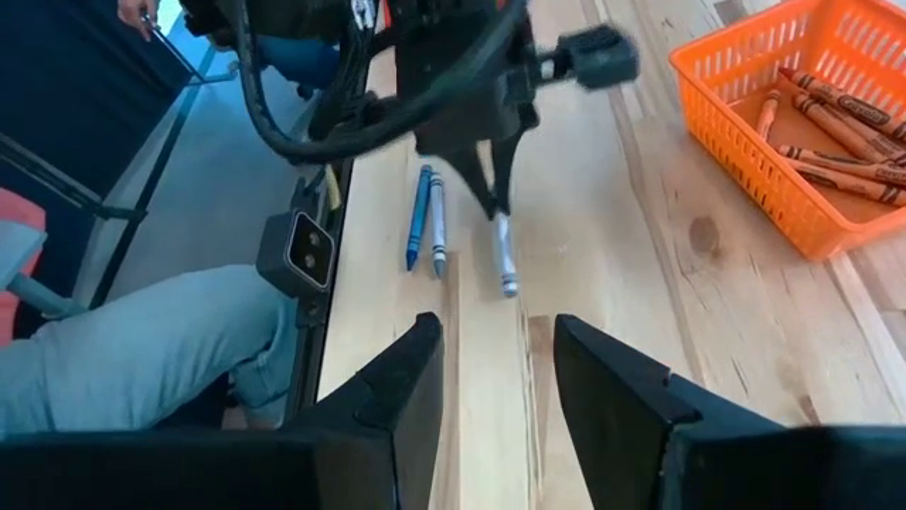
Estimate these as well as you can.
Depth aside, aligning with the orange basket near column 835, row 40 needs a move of 22.3 cm right and 8.1 cm up.
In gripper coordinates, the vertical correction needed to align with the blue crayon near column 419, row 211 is 3.4 cm down.
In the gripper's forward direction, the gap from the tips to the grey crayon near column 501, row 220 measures 20.0 cm.
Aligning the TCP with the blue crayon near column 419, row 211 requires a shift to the left.
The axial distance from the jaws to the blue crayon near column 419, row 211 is 23.4 cm.
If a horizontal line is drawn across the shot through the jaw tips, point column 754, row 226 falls above it.
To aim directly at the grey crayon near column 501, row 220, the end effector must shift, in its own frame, down.
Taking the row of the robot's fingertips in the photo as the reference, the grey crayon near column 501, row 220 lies above it.
